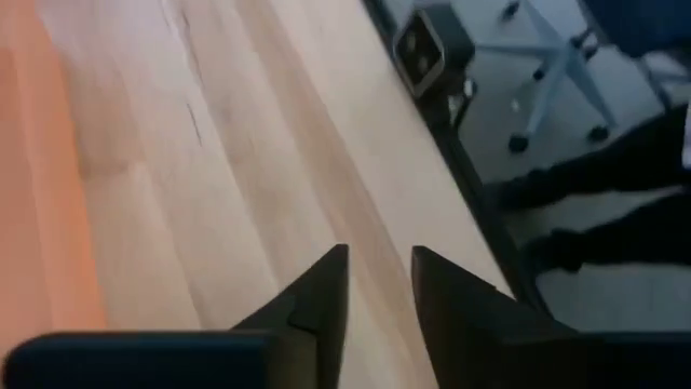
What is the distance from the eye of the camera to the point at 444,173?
0.253 metres

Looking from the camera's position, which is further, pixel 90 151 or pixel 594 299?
pixel 594 299

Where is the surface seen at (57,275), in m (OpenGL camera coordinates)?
(-0.157, -0.041, -0.186)

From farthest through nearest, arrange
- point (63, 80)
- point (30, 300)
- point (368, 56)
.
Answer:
point (368, 56)
point (63, 80)
point (30, 300)

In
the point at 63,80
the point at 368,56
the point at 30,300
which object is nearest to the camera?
the point at 30,300

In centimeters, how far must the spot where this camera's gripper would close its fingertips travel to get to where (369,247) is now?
11.8

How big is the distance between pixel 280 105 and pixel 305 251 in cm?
10.1

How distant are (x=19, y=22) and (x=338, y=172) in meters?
0.221

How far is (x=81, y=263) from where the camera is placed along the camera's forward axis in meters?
0.190

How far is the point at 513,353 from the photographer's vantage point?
5.2 cm

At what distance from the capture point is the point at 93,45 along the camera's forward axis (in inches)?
8.84

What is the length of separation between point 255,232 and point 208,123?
78mm

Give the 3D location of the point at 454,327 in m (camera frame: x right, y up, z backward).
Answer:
(0.022, -0.027, -0.073)

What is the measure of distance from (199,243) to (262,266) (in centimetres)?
4.0

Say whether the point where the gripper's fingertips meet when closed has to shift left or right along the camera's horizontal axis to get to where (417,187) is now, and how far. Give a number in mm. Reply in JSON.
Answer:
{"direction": "right", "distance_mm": 38}

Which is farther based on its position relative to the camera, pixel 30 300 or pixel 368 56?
pixel 368 56

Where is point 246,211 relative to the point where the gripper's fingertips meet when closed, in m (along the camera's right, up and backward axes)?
(-0.073, 0.011, -0.107)

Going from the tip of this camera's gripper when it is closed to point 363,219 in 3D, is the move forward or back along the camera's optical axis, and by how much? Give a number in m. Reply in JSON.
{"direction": "forward", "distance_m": 0.121}

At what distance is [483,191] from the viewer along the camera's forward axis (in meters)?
0.255

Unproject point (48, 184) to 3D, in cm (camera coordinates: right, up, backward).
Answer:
(-17.1, 0.8, -19.7)

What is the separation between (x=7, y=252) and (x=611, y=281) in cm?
39.0

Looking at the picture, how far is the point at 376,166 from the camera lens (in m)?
0.243

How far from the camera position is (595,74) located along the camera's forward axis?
1.381m

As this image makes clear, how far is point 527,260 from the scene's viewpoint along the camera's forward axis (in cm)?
24.7

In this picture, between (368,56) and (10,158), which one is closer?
(10,158)

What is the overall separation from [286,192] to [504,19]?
1.576 m

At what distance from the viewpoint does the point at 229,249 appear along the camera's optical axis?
0.208 metres
